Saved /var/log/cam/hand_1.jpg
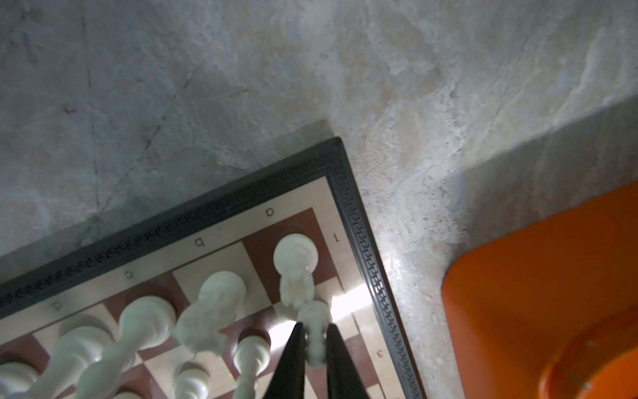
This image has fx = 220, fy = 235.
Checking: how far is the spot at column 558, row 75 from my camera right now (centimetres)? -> Around 10.4 cm
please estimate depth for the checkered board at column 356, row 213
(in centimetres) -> Around 9.5 cm
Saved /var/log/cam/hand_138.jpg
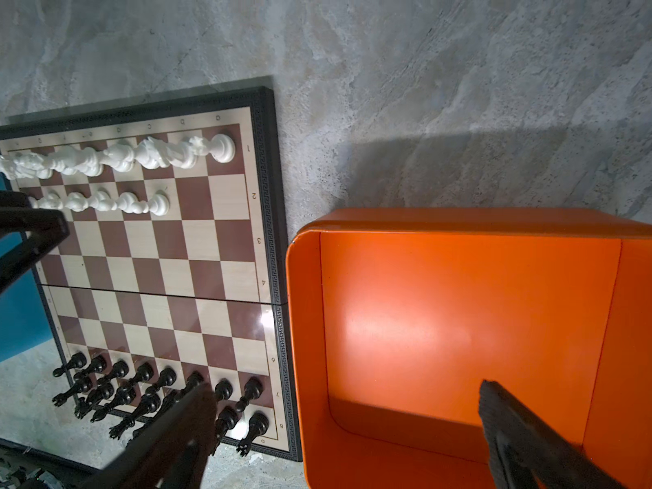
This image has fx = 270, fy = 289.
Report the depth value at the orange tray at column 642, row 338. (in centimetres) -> Around 12.7 cm
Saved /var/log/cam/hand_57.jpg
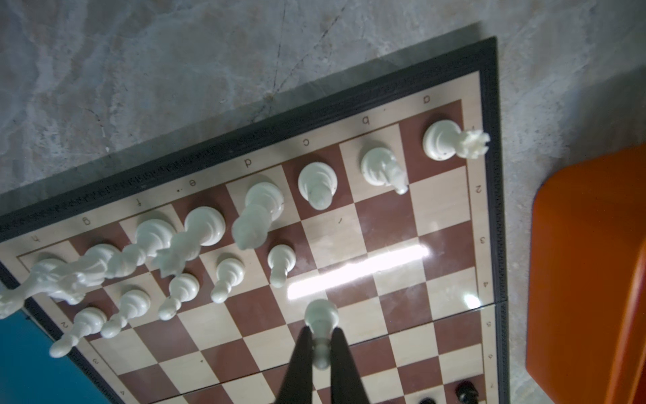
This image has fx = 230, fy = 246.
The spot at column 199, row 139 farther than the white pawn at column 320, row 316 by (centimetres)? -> Around 2.7 cm
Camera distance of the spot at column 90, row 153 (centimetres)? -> Around 12.6 cm
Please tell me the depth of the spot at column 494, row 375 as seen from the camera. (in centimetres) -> Around 17.5 cm
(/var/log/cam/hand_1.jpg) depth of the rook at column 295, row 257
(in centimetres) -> Around 8.8 cm
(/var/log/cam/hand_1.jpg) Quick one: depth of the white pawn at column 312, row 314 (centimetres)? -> Around 9.5 cm
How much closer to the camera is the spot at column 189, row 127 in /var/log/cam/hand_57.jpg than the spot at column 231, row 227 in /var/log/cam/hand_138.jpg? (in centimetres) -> 9.2 cm
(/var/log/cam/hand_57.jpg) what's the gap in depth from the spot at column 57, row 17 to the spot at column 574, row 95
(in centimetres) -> Around 2.1 cm
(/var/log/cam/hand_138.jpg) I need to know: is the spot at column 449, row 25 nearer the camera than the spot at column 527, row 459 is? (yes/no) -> No
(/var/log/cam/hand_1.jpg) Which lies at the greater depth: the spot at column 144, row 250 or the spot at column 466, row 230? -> The spot at column 466, row 230
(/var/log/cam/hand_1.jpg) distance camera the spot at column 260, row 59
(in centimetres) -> Around 9.2 cm
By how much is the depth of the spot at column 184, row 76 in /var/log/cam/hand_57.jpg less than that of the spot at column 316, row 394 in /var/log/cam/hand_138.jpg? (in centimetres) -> 9.1 cm
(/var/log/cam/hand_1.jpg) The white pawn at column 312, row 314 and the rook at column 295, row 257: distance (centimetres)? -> Around 2.6 cm
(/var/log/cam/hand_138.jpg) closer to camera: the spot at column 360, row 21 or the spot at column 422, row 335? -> The spot at column 360, row 21
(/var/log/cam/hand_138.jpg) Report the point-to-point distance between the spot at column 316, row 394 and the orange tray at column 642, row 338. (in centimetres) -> Around 19.3 cm
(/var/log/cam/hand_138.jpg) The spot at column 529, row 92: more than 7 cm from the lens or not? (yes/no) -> Yes
